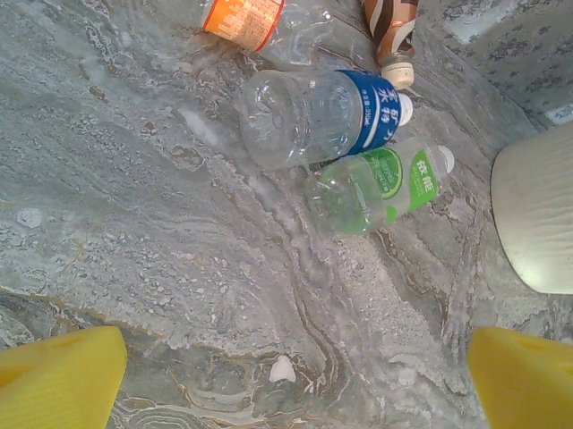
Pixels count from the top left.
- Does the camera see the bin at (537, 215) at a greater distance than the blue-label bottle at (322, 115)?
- Yes
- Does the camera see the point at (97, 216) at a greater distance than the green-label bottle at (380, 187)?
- No
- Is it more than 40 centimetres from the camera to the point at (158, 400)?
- No
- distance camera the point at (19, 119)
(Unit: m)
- From where the picture was taken, the point at (19, 119) is about 0.185 metres away.
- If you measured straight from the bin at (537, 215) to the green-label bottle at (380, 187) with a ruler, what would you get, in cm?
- Measured point to point, the bin at (537, 215) and the green-label bottle at (380, 187) are 26.5 centimetres apart.
